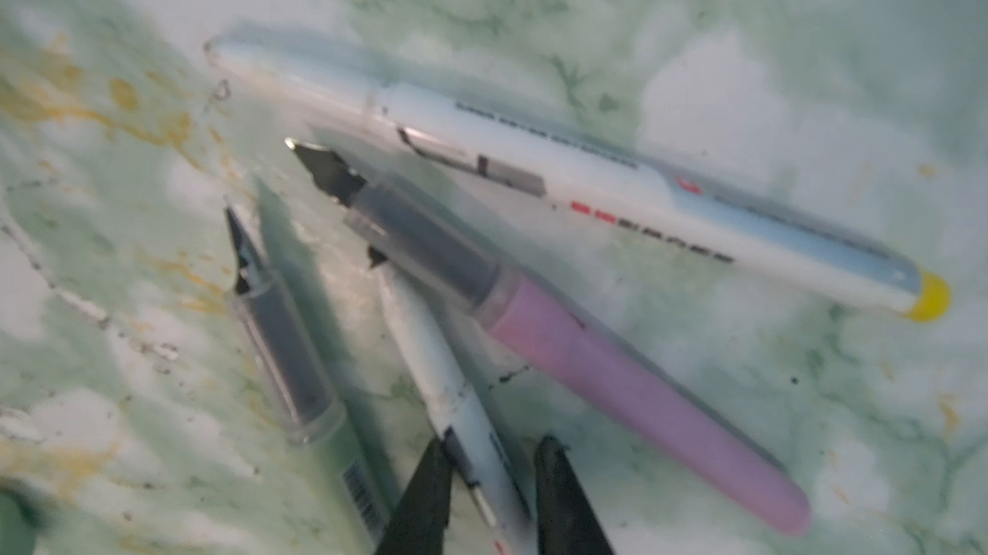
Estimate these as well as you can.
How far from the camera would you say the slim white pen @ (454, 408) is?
8.5 centimetres

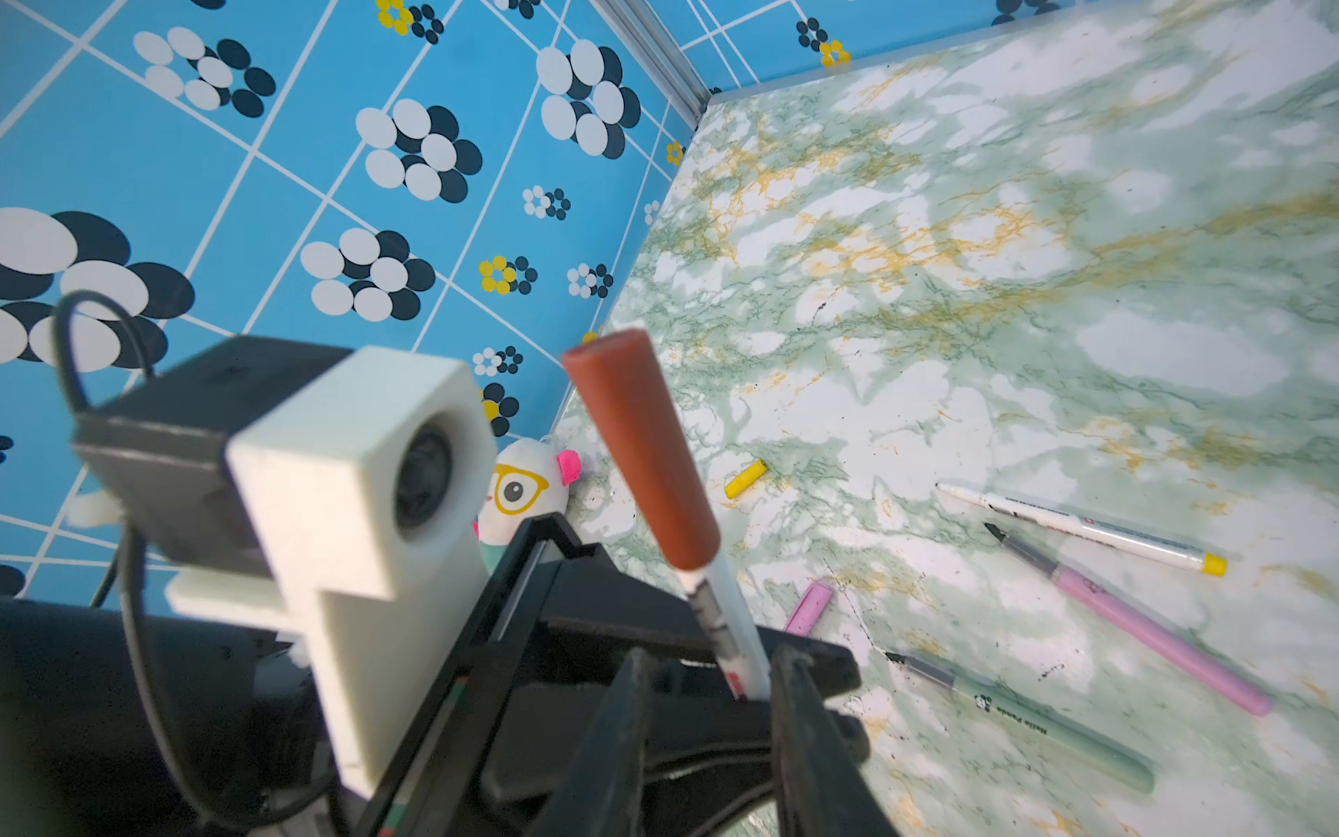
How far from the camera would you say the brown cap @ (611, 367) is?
6.3 centimetres

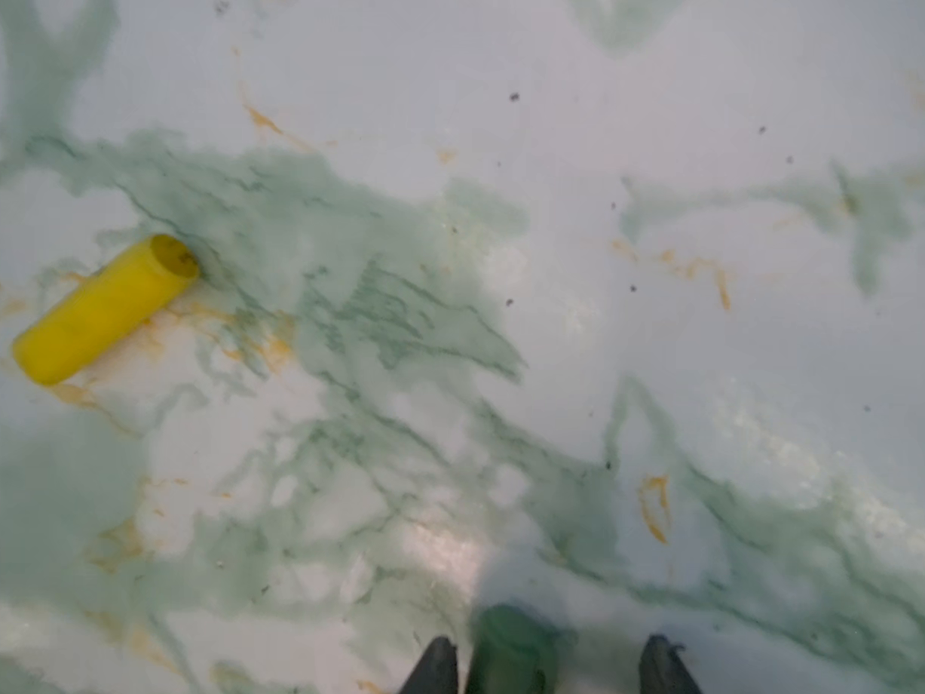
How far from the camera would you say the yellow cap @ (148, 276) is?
10.2 centimetres

